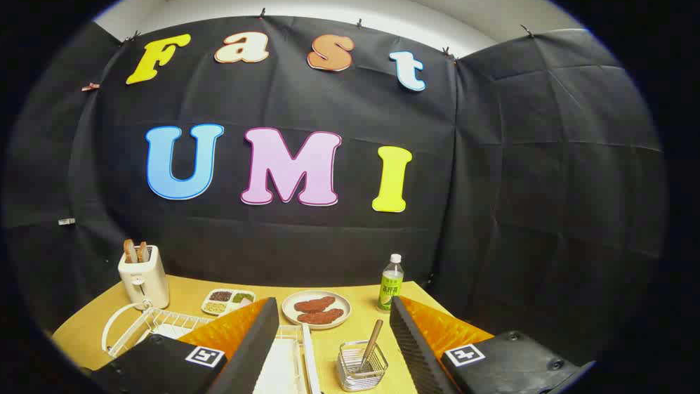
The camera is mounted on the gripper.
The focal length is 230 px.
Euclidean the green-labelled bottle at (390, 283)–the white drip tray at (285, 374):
0.38 m
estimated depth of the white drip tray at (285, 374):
0.30 m
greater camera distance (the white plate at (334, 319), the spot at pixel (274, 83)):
the spot at pixel (274, 83)
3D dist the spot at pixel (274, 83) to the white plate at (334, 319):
0.93 m
